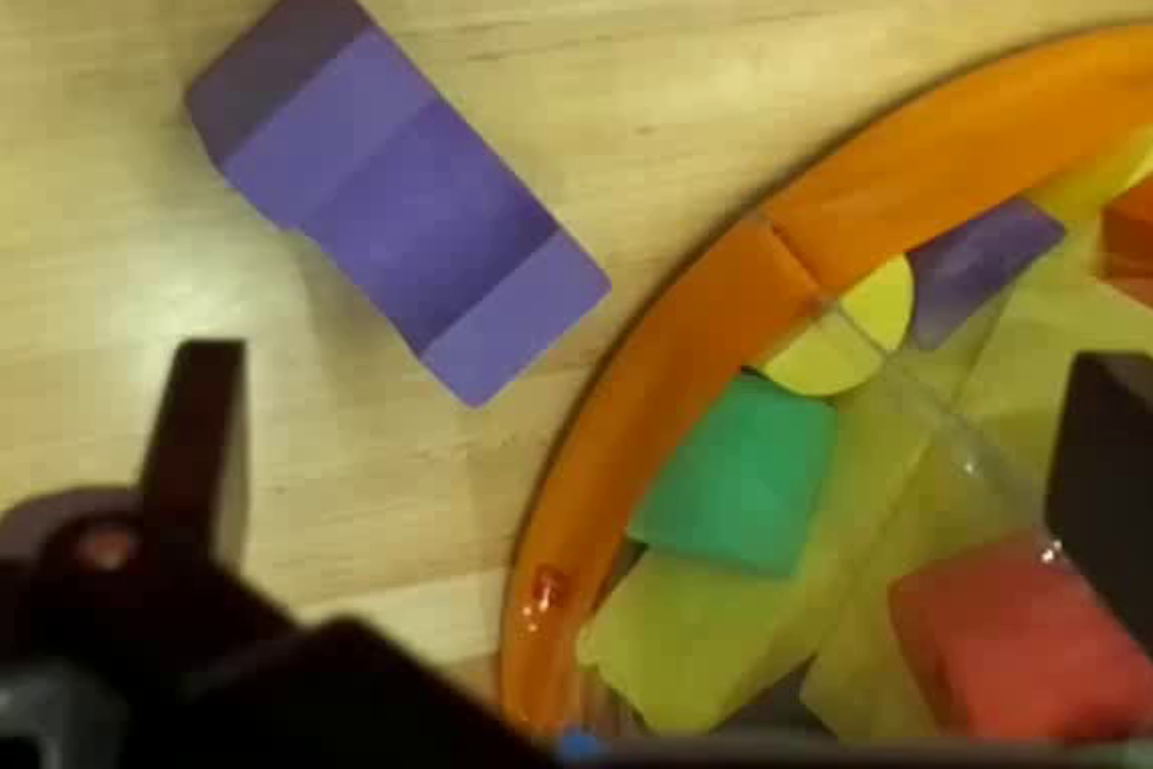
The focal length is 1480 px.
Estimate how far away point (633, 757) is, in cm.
9.5
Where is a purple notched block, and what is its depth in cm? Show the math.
Pixel: (408, 196)
Edges: (240, 35), (536, 359)
Apparent span = sqrt((536 - 240)**2 + (359 - 35)**2) = 439 px
Real span ~ 8.5 cm
Distance = focal length * real span / apparent span = 1480 * 8.5 / 439 = 28.7 cm
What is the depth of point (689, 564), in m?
0.326
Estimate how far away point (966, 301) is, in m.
0.310
